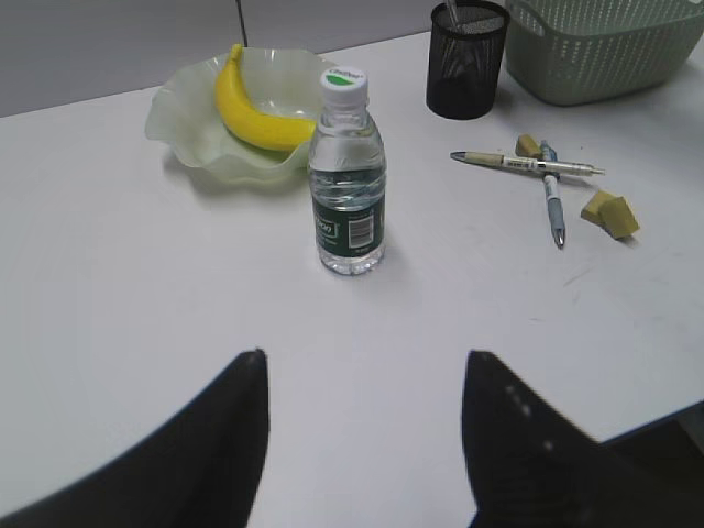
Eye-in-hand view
<question>Which edge of the photo, right or left, is the dull yellow eraser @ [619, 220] farther from?
Options: right | left</question>
<answer>left</answer>
<question>Ignoring the half of the frame that the dull yellow eraser is in, which half remains to look at, left or right?
Options: left | right</question>
<answer>left</answer>
<question>Switching sharp focus from the banana to the bottle @ [345, 154], should the focus distance move farther or nearer?
Options: nearer | farther</question>
<answer>nearer</answer>
<question>To touch the bottle @ [345, 154], would the camera have to travel farther than the banana is from it?
Options: yes | no</question>
<answer>no</answer>
<question>Reading the picture downward from its upper edge, which comes last, the banana or the dull yellow eraser?
Options: the dull yellow eraser | the banana</question>
<answer>the dull yellow eraser</answer>
